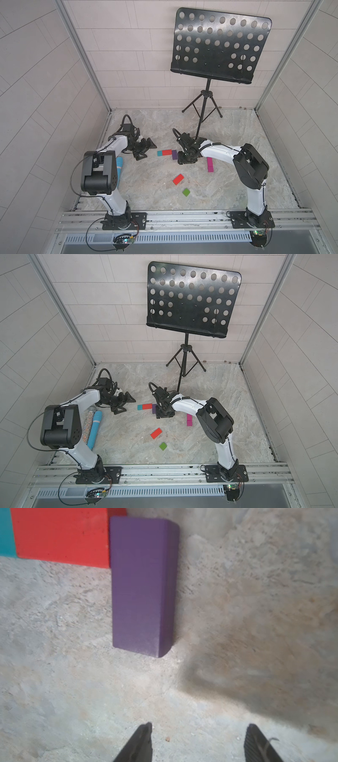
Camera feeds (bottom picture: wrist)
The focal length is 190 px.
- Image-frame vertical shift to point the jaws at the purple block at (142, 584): Up
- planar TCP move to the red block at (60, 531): Left by 71 mm, then up by 81 mm
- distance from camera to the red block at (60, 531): 99 mm
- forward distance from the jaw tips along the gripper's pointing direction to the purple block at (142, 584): 27 mm
